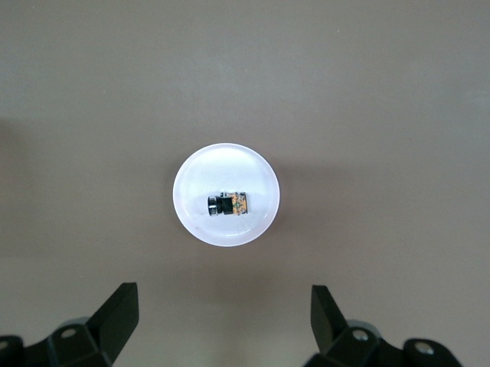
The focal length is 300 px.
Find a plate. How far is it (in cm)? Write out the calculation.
Position in the image: (225, 167)
Edges: (189, 157), (263, 232)
Size in the image = sqrt((263 - 189)**2 + (232 - 157)**2) = 105 px
True size ~ 18.5 cm
Depth = focal length * true size / size in the image = 300 * 18.5 / 105 = 52.9 cm
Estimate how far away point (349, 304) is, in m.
0.578
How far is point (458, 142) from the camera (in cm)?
51.4
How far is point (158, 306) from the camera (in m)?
0.579
